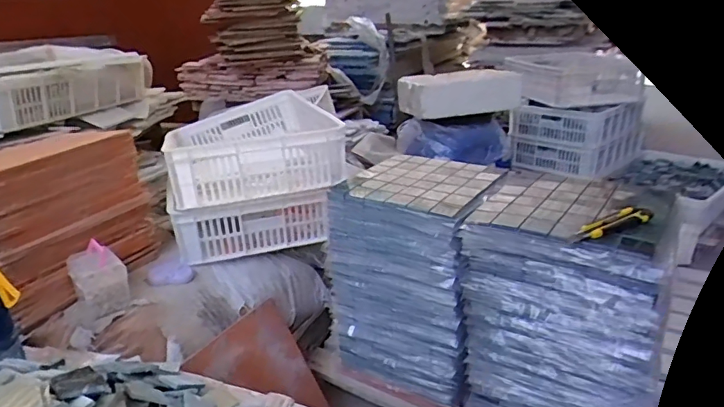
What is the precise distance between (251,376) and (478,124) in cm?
143.2

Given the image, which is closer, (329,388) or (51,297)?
(51,297)

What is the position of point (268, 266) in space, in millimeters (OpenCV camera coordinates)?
(-245, 167, 1325)

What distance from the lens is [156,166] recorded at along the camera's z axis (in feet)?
6.107

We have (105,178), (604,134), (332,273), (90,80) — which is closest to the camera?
(105,178)

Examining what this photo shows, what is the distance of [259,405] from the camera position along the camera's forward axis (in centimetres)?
71.6

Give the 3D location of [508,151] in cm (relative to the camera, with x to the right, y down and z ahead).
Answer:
(63.4, -22.3, 217.9)

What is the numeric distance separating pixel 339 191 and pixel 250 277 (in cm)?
31.9

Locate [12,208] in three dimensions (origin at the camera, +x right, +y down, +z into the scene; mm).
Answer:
(-667, 10, 963)

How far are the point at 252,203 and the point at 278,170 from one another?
115 mm

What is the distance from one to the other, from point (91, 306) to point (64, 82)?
2.819ft

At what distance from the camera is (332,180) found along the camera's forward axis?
1.437 metres

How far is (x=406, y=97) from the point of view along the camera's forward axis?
2.588m

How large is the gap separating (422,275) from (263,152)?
1.639ft

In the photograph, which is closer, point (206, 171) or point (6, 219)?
point (6, 219)

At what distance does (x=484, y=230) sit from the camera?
94.3 centimetres

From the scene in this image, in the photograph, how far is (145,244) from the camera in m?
1.215

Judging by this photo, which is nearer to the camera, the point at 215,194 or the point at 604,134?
the point at 215,194

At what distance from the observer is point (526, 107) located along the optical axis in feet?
7.023

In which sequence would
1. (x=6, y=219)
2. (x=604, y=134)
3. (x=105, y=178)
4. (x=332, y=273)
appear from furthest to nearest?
1. (x=604, y=134)
2. (x=332, y=273)
3. (x=105, y=178)
4. (x=6, y=219)

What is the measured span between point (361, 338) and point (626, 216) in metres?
0.682

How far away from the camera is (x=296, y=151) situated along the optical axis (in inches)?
52.75

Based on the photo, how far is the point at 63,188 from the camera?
1.037 m
